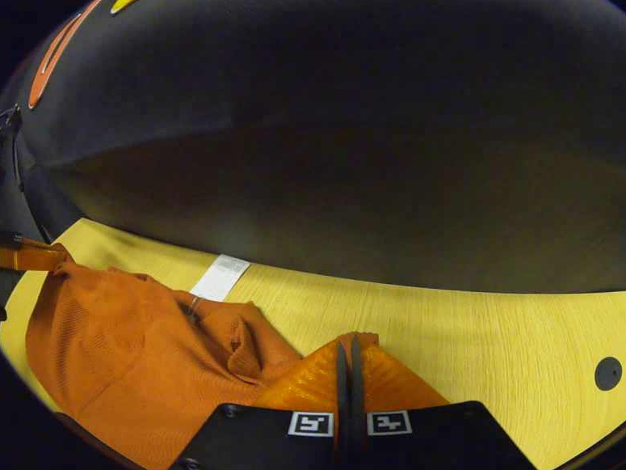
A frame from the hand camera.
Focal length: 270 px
Would you say pixel (218, 366) is behind pixel (178, 274), depth-wise, from the camera's view? True or false? Answer: False
How far back from the lens is pixel (224, 192)? Reply in plain English. Answer: Relative to the camera, pixel (224, 192) sits at a depth of 0.195 metres.
Compute the depth of pixel (379, 237) in camera coordinates. Reply in plain English. Answer: Measured from the camera, pixel (379, 237) is 0.193 metres away.
